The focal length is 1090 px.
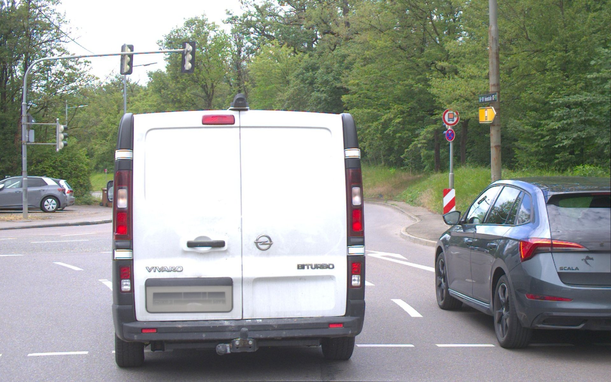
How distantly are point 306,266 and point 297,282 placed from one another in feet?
0.40

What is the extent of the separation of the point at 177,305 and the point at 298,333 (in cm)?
84

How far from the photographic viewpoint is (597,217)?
8.43 metres

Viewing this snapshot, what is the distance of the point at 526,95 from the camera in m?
31.5

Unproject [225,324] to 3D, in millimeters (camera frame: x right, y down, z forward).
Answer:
(-528, 929, 7415)

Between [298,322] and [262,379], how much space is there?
27.6 inches

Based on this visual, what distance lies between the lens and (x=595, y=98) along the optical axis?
28.9 meters

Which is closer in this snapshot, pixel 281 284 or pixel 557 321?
pixel 281 284

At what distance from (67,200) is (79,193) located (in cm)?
297

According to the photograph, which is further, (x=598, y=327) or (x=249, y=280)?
(x=598, y=327)

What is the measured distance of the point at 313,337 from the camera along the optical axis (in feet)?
24.3

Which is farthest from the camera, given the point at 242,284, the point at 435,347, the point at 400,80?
the point at 400,80

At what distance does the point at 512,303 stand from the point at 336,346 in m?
2.36

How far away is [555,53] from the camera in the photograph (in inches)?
1243

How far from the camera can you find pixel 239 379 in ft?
26.0

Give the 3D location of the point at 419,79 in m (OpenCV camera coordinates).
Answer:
(5.84, -5.35, 54.70)

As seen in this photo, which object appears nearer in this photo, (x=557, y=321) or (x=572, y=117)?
(x=557, y=321)

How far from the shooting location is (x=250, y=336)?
291 inches

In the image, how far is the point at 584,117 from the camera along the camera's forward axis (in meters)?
32.7

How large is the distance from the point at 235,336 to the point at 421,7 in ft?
162

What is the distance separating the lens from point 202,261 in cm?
741

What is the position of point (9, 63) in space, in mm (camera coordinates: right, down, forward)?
(-14882, -6232, 55205)

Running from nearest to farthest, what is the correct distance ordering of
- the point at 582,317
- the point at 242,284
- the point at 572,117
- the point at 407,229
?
the point at 242,284 < the point at 582,317 < the point at 407,229 < the point at 572,117
